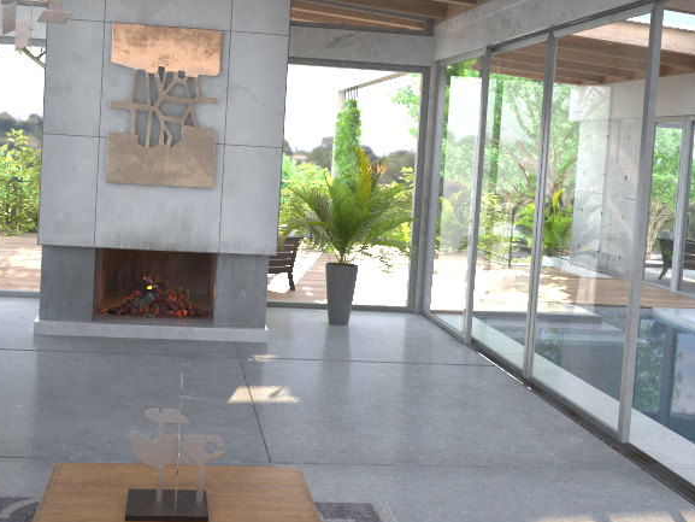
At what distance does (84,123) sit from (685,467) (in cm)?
547

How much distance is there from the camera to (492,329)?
9.51 meters

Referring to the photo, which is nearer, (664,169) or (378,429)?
(378,429)

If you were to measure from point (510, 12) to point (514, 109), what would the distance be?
0.81m

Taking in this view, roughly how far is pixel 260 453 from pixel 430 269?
224 inches

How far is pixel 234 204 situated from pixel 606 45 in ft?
11.5

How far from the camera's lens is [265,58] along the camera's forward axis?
913 centimetres

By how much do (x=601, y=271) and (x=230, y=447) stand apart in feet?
9.11

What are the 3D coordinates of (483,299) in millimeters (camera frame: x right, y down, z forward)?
(1237, 348, 9791)

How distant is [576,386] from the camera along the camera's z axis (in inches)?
297

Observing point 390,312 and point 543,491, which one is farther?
point 390,312

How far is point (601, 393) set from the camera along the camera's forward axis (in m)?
7.11

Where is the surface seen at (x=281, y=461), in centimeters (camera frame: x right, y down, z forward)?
(-37, 110, 590)

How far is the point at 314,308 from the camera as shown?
11586 mm

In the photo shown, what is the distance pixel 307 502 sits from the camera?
4.18 meters

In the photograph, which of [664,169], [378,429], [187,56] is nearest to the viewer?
[378,429]

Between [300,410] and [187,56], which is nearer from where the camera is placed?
[300,410]

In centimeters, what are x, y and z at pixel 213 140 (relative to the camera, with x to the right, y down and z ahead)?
(-115, -103, 910)

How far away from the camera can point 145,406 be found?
22.6 feet

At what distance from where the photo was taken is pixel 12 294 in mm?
11058

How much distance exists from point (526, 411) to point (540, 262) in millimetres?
1386

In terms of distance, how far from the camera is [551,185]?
26.9ft

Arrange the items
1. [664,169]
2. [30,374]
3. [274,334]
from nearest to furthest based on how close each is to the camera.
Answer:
1. [30,374]
2. [274,334]
3. [664,169]
